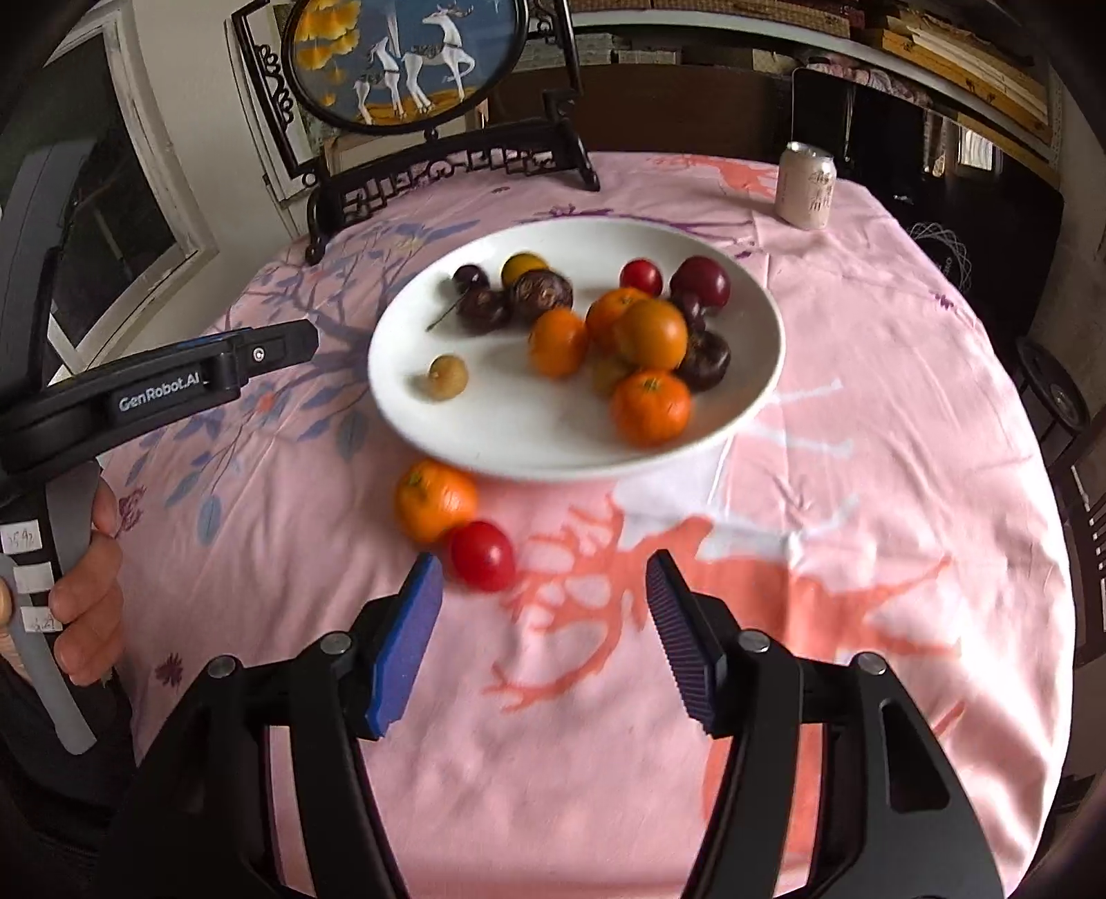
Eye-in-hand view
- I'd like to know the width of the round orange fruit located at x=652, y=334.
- ~3.7cm
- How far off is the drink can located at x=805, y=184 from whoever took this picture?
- ~31.3cm
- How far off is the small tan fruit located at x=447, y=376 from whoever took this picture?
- ~23.7cm
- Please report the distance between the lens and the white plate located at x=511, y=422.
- ~23.4cm
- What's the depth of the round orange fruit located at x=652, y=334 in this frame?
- ~19.3cm
